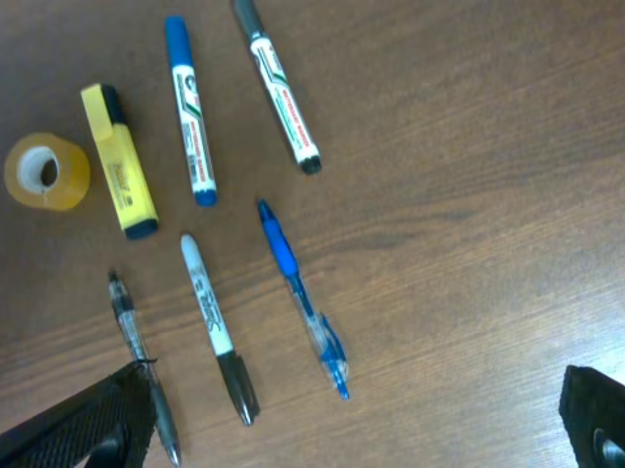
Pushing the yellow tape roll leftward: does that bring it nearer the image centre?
no

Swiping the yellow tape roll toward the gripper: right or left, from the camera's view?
right

